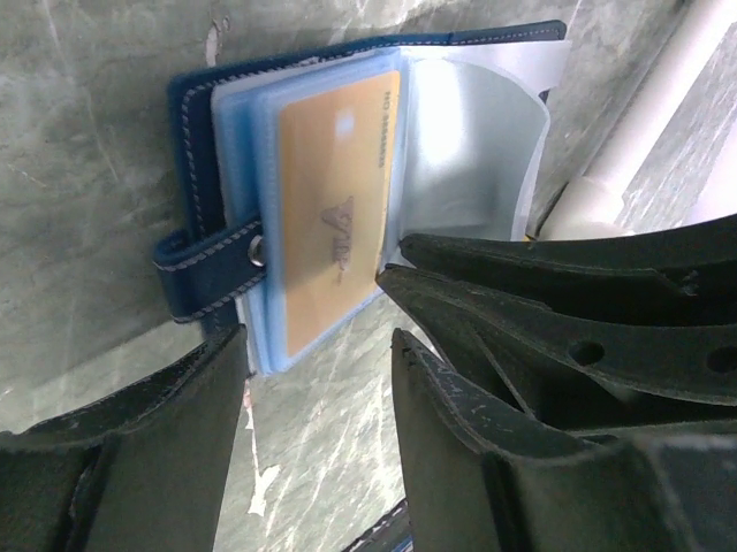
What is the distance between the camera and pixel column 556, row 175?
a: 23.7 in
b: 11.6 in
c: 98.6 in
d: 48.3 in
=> b
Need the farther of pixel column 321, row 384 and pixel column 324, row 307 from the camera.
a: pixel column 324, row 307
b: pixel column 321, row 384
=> b
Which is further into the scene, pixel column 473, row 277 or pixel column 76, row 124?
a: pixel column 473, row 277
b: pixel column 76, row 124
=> a
